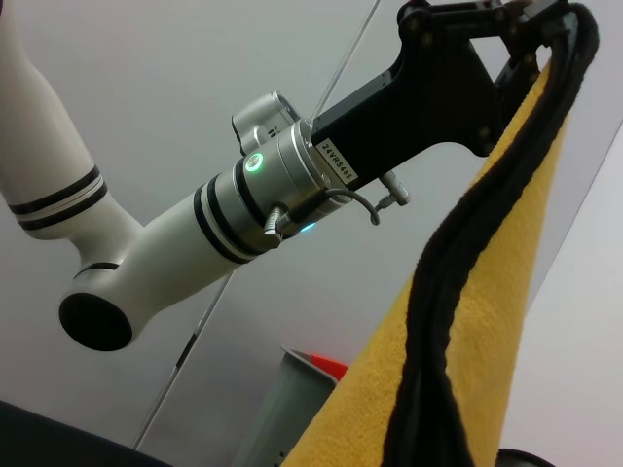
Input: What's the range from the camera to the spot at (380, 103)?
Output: 11.9 inches
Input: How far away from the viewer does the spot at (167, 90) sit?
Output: 24.1 inches
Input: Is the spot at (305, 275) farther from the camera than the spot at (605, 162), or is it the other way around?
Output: the spot at (605, 162)
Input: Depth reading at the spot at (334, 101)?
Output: 26.0 inches
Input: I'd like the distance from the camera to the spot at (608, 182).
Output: 30.6 inches
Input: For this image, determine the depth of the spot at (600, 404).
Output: 26.1 inches
